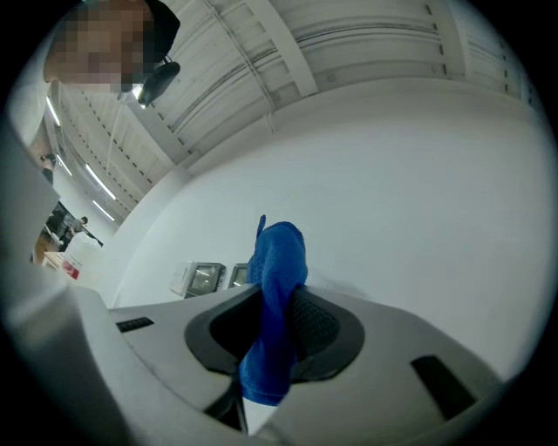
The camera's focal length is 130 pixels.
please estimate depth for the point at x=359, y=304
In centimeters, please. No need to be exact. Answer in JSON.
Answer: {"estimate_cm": 7}
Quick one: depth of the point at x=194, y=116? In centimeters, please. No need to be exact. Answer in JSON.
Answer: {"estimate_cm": 126}
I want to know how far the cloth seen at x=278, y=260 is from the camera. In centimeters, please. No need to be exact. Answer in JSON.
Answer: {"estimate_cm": 10}
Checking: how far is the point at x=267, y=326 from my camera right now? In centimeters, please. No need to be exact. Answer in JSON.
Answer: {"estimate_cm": 8}
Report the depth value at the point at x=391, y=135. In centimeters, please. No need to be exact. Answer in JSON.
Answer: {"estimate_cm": 24}
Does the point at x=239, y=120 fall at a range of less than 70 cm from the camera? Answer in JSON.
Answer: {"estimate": false}
